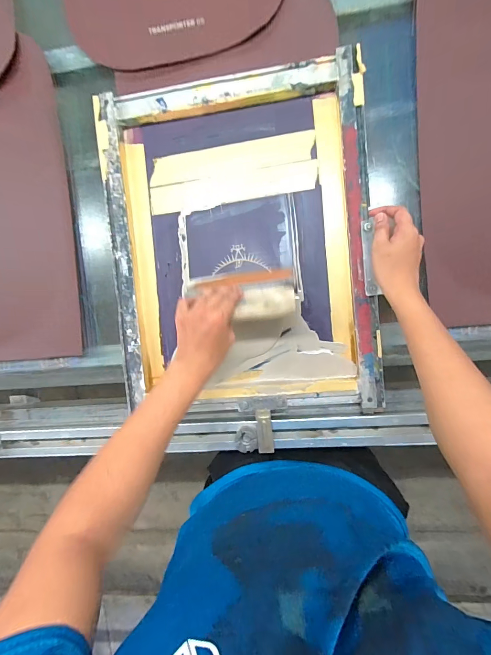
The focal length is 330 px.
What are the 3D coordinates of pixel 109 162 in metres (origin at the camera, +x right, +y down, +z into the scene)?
(-0.234, -0.283, 0.570)

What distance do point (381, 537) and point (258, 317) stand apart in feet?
0.936

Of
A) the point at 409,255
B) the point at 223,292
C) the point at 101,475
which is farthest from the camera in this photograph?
the point at 223,292

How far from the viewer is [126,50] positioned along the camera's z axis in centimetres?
57.8

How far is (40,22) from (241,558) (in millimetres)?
900

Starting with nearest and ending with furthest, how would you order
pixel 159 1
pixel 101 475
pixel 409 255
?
pixel 101 475
pixel 409 255
pixel 159 1

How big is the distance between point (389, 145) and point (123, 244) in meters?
0.471

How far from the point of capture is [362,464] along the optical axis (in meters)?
0.550

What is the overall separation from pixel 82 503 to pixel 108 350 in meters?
0.334

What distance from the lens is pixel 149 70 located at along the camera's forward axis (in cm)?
59.6

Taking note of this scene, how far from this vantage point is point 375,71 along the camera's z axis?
0.526 meters

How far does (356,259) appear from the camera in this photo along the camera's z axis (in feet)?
1.729

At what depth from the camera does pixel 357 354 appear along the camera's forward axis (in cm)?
54.4

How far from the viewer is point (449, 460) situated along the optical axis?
36.4cm

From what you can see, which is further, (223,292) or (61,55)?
(61,55)

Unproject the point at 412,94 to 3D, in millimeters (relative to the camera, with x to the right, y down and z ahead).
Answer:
(261, -362, 515)

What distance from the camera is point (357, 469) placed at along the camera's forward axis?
542 mm

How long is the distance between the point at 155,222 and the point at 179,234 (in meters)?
0.050

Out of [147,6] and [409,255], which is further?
[147,6]

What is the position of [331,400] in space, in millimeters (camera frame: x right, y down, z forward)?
(142, 120, 547)

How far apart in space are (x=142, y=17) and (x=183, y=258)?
40.8 cm

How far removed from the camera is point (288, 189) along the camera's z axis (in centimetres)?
55.8

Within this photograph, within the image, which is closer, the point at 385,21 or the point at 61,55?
the point at 385,21
